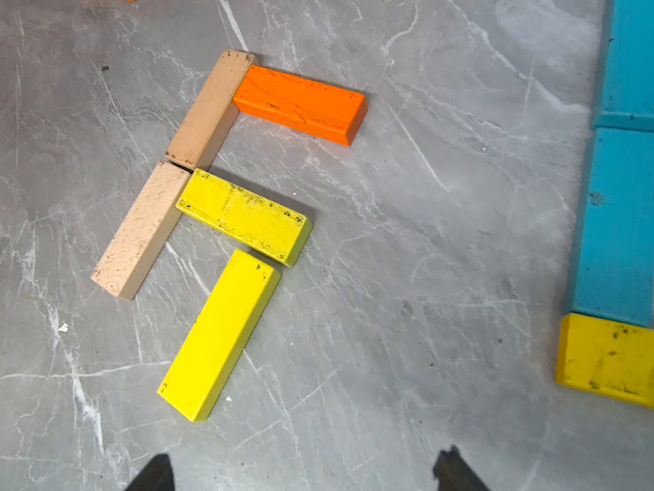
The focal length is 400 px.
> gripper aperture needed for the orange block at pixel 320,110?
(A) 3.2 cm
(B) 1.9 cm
(A) 3.2 cm
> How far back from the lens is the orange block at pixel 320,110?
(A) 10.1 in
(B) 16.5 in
(A) 10.1 in
